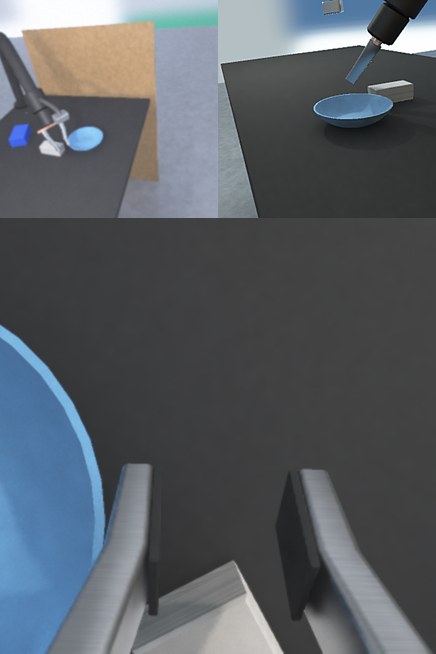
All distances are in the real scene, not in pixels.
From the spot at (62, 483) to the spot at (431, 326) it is 13.9 centimetres.
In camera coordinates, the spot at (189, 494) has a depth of 18.8 centimetres.
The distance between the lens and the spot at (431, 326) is 19.1 centimetres.
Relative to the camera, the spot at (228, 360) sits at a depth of 18.6 centimetres.
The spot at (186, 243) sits 18.1 centimetres from the camera.
